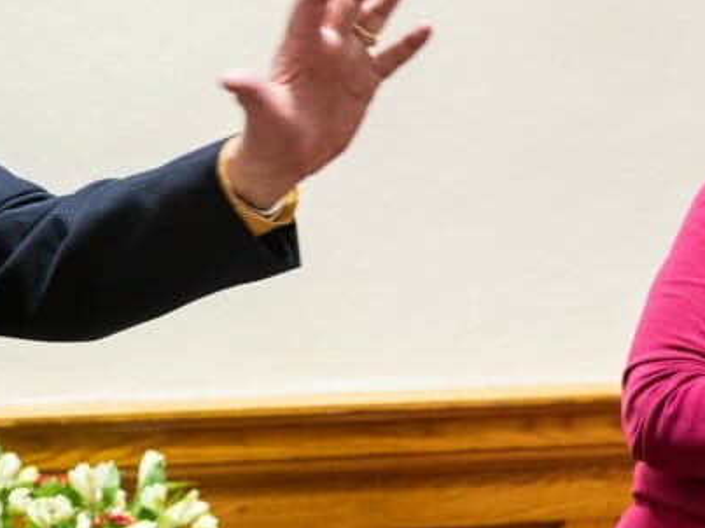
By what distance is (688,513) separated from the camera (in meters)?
1.97

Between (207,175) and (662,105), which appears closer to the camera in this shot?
(207,175)

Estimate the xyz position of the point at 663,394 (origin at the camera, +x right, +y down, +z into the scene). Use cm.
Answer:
(34, 14, 190)

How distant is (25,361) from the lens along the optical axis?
257 cm

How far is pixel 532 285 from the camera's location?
9.38ft

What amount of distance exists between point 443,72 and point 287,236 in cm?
131

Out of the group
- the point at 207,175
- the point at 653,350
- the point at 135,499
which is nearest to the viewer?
the point at 207,175

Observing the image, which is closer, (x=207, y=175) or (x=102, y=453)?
(x=207, y=175)

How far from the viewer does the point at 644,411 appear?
1913 millimetres

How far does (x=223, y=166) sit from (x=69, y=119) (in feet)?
3.80

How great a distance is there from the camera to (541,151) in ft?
9.29

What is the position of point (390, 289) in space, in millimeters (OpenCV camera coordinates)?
(61, 40, 2775)

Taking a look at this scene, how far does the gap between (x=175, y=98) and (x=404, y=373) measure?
0.58 metres

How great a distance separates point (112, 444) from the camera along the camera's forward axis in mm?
2606

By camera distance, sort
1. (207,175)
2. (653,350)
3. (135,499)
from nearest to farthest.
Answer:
(207,175) < (653,350) < (135,499)

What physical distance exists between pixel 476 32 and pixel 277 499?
80cm

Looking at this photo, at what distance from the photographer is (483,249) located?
2819 millimetres

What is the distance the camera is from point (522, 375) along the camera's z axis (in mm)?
2871

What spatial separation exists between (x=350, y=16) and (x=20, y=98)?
4.11ft

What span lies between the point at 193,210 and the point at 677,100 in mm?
1597

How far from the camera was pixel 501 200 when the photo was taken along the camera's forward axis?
9.25ft

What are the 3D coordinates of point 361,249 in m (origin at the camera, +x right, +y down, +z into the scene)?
(0.01, -0.02, 2.75)

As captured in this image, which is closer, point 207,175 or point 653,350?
point 207,175
